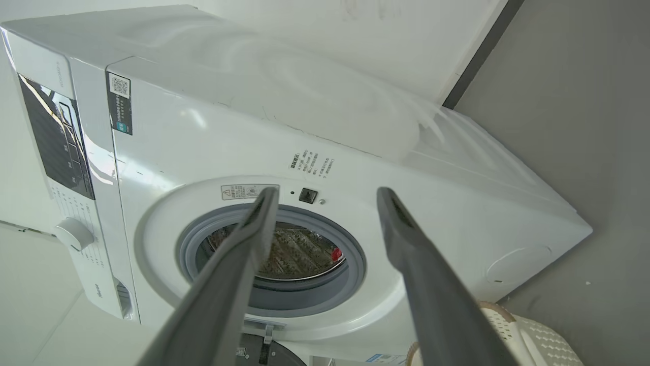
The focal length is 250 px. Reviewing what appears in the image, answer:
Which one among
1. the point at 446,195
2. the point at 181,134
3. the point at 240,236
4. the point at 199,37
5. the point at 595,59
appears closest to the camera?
the point at 240,236

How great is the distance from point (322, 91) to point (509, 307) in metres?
0.572

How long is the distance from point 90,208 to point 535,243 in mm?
692

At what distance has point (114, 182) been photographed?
0.325 meters

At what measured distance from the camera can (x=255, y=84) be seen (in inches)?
13.25

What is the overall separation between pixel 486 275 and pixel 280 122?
44.7 centimetres

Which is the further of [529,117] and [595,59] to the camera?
[529,117]

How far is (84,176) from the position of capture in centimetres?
32.5

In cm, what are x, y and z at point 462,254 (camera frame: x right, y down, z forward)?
(22.9, 12.3, 40.5)

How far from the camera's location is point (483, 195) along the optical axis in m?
0.334

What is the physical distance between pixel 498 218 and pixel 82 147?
56.2cm

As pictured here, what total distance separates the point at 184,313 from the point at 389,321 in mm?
579

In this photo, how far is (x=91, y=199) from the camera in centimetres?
34.8

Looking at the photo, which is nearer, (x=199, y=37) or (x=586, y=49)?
(x=199, y=37)

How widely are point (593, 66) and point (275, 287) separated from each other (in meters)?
0.829

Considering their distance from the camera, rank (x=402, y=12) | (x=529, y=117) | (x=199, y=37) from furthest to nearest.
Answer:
1. (x=402, y=12)
2. (x=529, y=117)
3. (x=199, y=37)

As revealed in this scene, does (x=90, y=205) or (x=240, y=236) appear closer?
(x=240, y=236)

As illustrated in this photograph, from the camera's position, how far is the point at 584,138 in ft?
1.501

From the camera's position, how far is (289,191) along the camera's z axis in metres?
0.351

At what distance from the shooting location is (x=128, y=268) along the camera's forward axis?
0.441 metres

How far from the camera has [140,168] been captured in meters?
0.307

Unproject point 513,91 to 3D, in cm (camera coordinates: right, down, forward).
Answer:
(50.8, -23.7, 65.3)

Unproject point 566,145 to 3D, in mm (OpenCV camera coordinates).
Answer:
(493, -69, 487)
